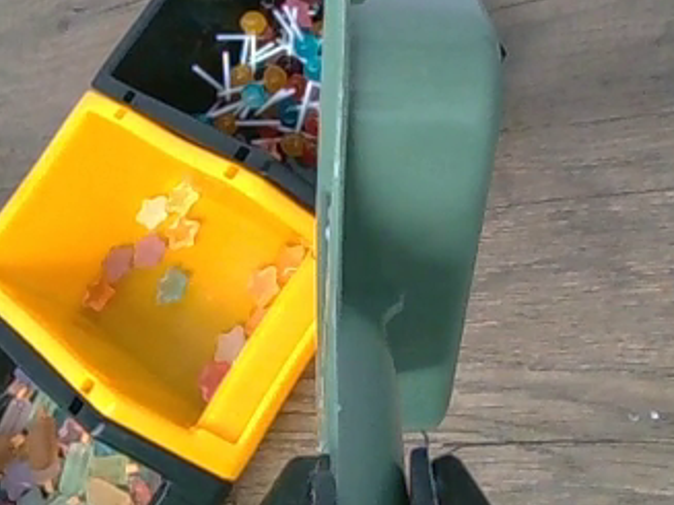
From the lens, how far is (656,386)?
0.329 metres

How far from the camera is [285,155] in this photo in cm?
45.7

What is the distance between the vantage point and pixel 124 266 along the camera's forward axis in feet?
1.552

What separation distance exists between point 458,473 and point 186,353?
1.173 ft

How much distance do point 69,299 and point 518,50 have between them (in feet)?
0.941

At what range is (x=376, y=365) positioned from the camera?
102 mm

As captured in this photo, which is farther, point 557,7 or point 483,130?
point 557,7

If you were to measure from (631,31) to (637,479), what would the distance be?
8.41 inches

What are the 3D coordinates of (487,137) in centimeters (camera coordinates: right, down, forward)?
(2.0, -1.6, 10.7)

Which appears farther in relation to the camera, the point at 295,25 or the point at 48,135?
the point at 48,135

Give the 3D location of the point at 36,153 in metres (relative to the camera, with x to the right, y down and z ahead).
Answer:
(-0.209, -0.069, 0.560)

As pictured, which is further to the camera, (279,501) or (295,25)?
(295,25)

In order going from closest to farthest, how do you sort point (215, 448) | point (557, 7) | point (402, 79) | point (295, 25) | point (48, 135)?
point (402, 79) < point (215, 448) < point (557, 7) < point (295, 25) < point (48, 135)

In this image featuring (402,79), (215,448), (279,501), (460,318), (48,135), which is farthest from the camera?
(48,135)

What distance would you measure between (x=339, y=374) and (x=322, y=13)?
39.9 centimetres

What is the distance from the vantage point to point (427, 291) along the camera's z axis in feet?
0.386

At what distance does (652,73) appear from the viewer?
378 millimetres

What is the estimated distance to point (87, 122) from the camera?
0.429m

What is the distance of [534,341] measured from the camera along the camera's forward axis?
14.10 inches

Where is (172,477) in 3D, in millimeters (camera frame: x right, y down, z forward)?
(-72, 98, 358)

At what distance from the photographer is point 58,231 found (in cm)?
44.8

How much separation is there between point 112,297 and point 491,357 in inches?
8.93

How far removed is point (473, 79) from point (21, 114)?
1.784ft
